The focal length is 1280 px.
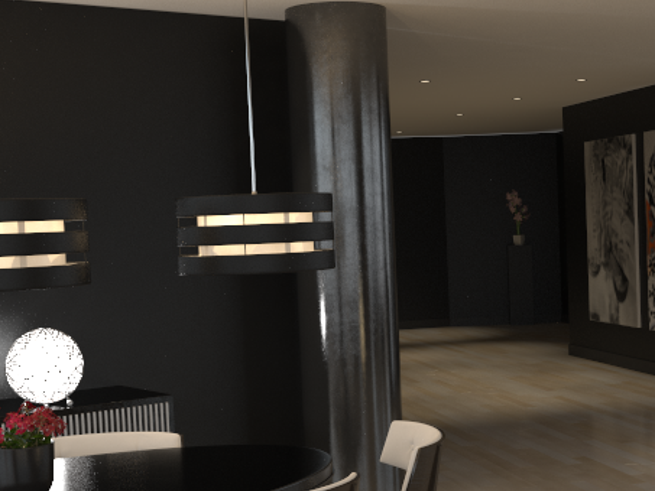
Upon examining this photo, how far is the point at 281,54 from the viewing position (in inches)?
290

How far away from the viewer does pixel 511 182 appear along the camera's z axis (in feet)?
59.6

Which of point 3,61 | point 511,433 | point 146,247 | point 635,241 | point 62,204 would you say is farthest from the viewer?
point 635,241

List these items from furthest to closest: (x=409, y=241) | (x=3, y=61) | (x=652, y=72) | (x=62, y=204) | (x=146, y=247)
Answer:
1. (x=409, y=241)
2. (x=652, y=72)
3. (x=146, y=247)
4. (x=3, y=61)
5. (x=62, y=204)

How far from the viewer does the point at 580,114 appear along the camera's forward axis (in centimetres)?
1338

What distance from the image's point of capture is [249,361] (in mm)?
7219

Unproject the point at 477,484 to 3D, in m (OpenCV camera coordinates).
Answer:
(0.88, 1.41, 7.42)

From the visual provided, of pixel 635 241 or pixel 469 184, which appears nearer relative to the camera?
pixel 635 241

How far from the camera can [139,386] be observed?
6846 mm

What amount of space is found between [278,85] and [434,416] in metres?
3.71

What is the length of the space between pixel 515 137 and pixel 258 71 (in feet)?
37.2

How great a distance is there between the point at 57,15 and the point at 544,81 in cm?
559

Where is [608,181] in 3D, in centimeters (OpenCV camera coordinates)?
(282, -65, 1267)

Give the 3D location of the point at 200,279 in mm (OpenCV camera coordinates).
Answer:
(-688, 188, 7054)

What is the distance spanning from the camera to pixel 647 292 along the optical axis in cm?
1198

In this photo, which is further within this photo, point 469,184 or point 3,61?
point 469,184

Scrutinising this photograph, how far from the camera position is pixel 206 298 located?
23.2 feet

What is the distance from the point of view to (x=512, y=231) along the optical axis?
18.2 meters

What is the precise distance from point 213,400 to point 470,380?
5474mm

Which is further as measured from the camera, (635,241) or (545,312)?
(545,312)

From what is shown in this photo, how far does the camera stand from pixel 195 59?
705cm

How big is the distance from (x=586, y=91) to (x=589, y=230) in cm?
167

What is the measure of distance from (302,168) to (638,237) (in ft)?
20.0
